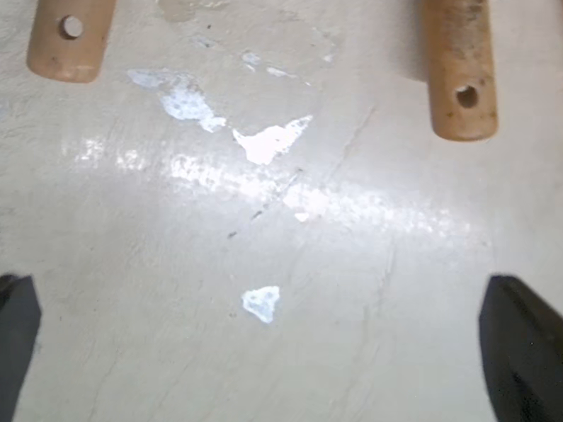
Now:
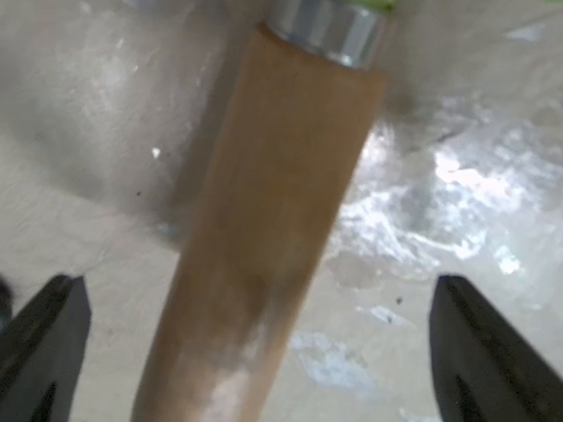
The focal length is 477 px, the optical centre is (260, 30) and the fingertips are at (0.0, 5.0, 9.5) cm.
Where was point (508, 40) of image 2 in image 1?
out of view
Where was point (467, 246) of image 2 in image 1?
out of view
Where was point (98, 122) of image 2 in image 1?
out of view
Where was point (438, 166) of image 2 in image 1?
out of view
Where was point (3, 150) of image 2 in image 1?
out of view
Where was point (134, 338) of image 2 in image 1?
[42, 103]
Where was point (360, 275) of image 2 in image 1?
[181, 10]
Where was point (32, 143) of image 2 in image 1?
out of view
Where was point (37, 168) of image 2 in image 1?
out of view
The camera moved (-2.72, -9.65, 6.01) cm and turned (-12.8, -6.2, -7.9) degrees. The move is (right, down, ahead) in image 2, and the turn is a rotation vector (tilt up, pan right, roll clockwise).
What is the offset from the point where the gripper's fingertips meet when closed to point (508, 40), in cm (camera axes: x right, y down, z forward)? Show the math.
Match in image 1: out of view, so can't triangulate
Depth by eye ≈ 7.9 cm
Right of the camera = (x − centre x) × depth ÷ focal length = (508 − 260) × 7.9 ÷ 477 = 4.1 cm
Down from the camera = (y − centre y) × depth ÷ focal length = (40 − 30) × 7.9 ÷ 477 = 0.2 cm
From the fingertips = (right, down, depth) − fingertips = (4.1, 0.2, 7.9) − (0.0, 5.0, 9.5) = (4.1, -4.8, -1.6) cm
Between the fingers? no
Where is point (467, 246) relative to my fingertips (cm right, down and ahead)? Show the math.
Match in image 1: out of view, so can't triangulate
Depth by eye ≈ 9.9 cm
Right of the camera ≈ 4.3 cm
Down from the camera ≈ 4.2 cm
From the fingertips = (right, down, depth) − fingertips = (4.3, 4.2, 9.9) − (0.0, 5.0, 9.5) = (4.3, -0.8, 0.4) cm
Between the fingers? maybe
